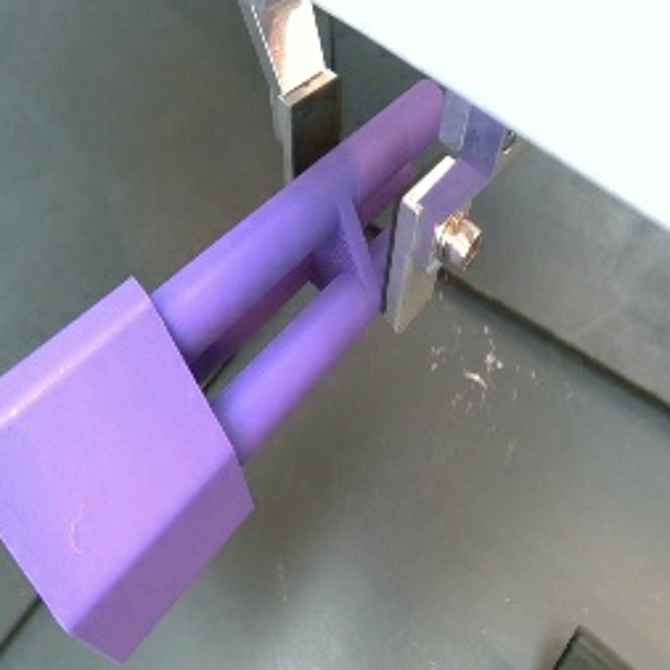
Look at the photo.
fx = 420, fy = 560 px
How much distance separates the camera from point (456, 565)? Answer in a sentence. -> Point (456, 565) sits about 8.2 in away.
What depth would a depth sensor at the camera report for point (536, 358)? Answer in a sentence. -> The camera is 10.1 in from point (536, 358).
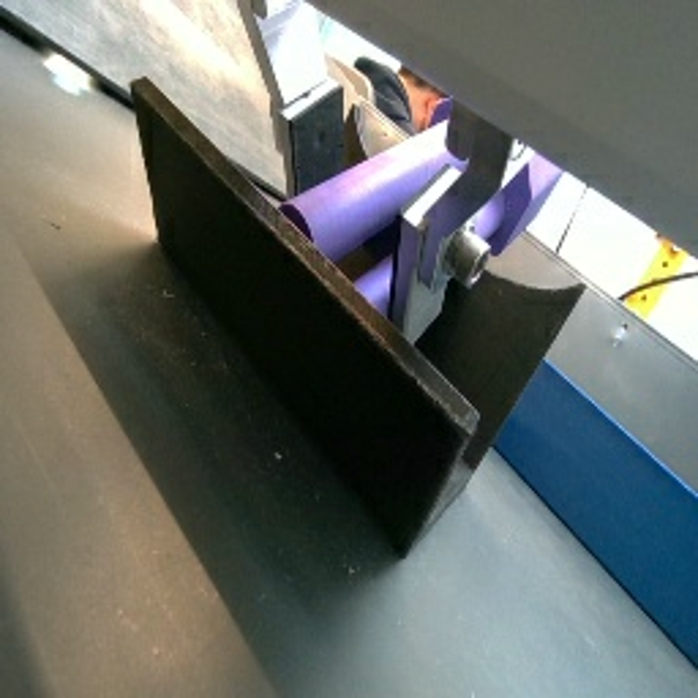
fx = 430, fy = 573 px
How much distance separates the camera from point (192, 227)? Answer in a sentence. -> Point (192, 227) sits about 5.1 in away.
What depth would a depth sensor at the camera report for point (377, 467)? Answer in a sentence. -> The camera is 4.1 in from point (377, 467).
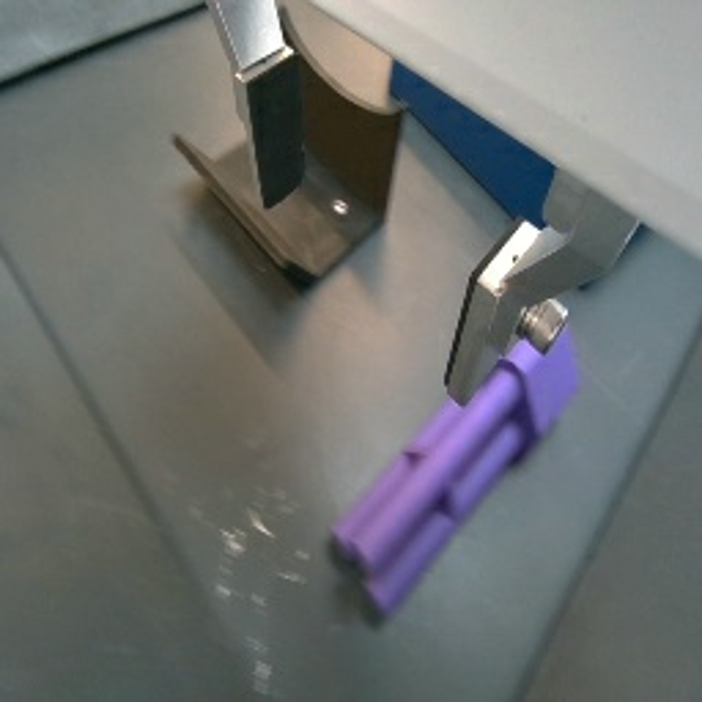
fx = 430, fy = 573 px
How much distance separates the camera from point (429, 407)? Answer in a sentence. -> Point (429, 407) sits about 10.5 in away.
What depth would a depth sensor at the camera report for point (418, 303)? Answer in a sentence. -> The camera is 11.8 in from point (418, 303).
